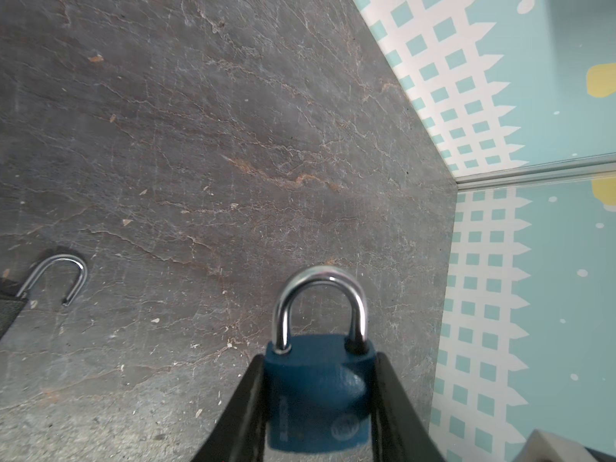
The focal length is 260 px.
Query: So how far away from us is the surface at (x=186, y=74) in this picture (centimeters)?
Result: 23.0 centimeters
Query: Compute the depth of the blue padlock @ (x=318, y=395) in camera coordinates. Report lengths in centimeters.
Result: 8.3 centimeters
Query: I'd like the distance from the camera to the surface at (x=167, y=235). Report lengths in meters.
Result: 0.219 meters
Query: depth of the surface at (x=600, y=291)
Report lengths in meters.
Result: 0.485 meters
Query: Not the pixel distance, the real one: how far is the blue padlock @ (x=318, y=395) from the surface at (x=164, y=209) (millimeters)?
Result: 193 millimeters
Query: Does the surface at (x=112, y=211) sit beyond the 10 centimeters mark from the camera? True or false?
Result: true
